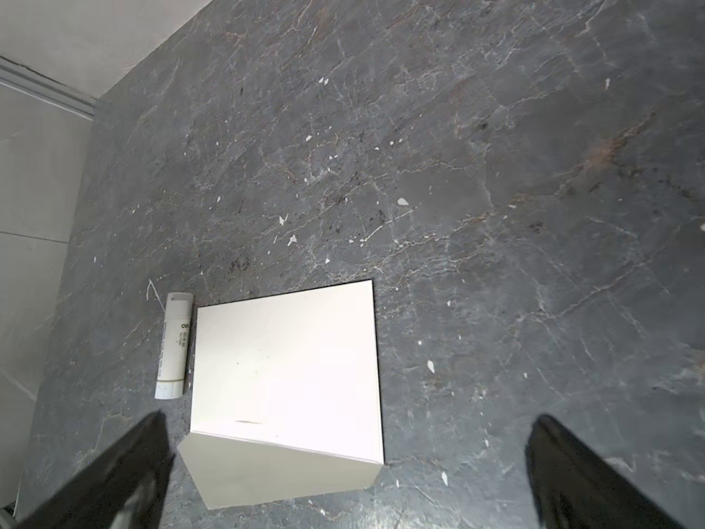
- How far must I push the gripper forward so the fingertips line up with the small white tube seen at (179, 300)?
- 247 millimetres.
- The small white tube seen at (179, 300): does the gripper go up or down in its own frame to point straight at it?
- Down.
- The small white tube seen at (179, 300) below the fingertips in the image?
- No.
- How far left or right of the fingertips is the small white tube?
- Left by 174 millimetres.
